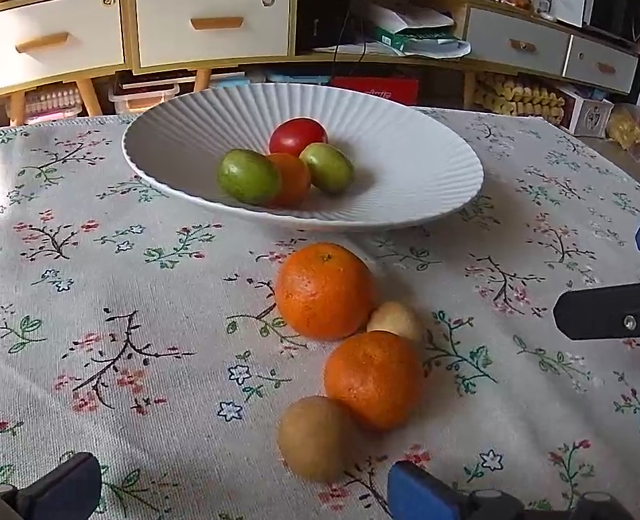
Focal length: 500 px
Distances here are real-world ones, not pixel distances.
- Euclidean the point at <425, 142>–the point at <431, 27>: 46 inches
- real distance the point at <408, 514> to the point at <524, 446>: 3 inches
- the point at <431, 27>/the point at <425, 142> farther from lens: The point at <431, 27>
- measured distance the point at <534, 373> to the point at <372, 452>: 4 inches
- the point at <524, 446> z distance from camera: 7 inches
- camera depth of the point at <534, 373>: 8 inches
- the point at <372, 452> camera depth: 7 inches
